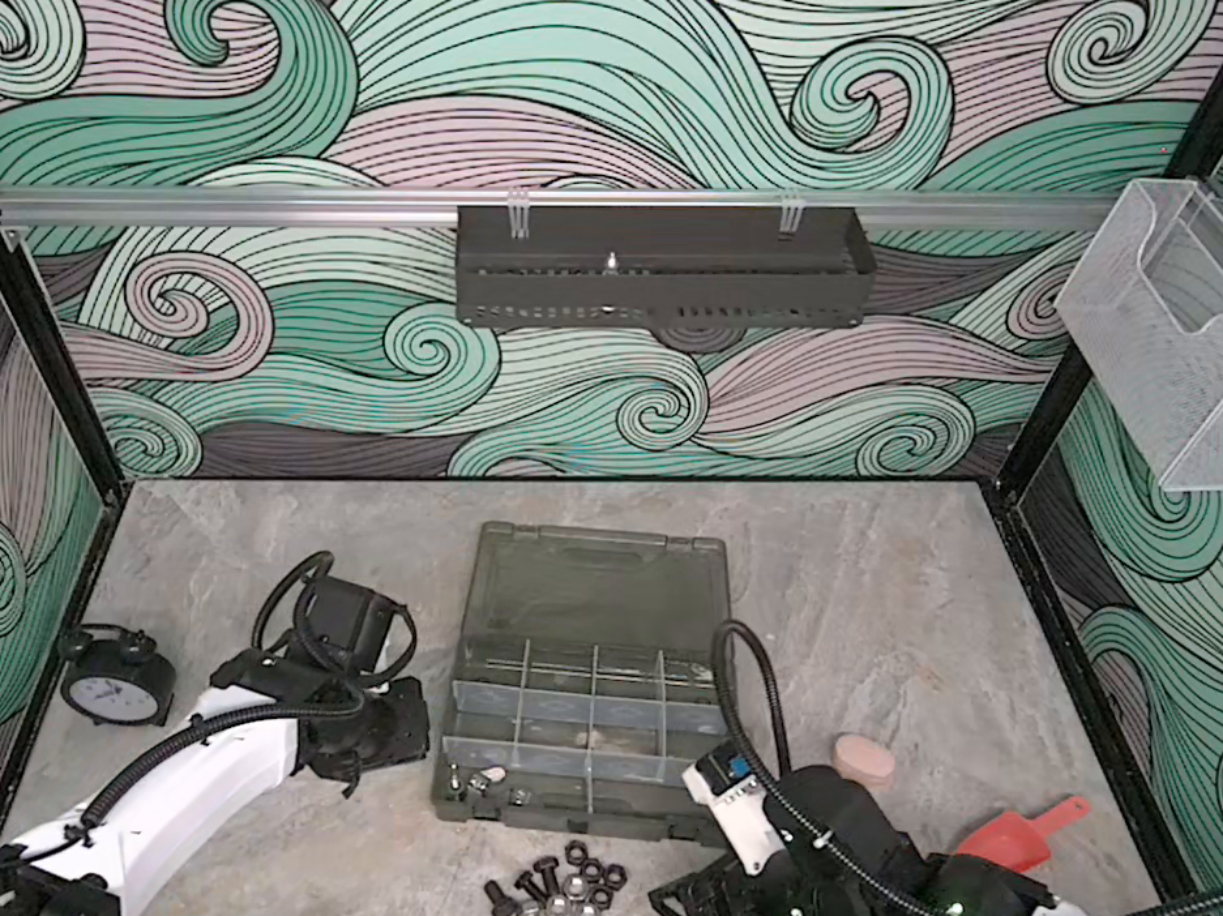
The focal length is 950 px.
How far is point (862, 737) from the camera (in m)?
0.992
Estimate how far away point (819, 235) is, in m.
0.969
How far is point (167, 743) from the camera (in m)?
0.551
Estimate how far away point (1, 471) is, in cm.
103.2
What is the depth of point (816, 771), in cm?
64.2
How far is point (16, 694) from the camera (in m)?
1.060
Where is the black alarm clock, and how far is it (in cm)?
(116, 676), 93.8 cm
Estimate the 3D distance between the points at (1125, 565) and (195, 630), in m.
1.050
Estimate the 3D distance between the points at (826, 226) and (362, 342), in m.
0.531
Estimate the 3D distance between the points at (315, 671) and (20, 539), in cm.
61.3
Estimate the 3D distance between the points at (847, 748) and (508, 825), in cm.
35.7
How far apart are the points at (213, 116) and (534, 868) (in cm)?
78.4
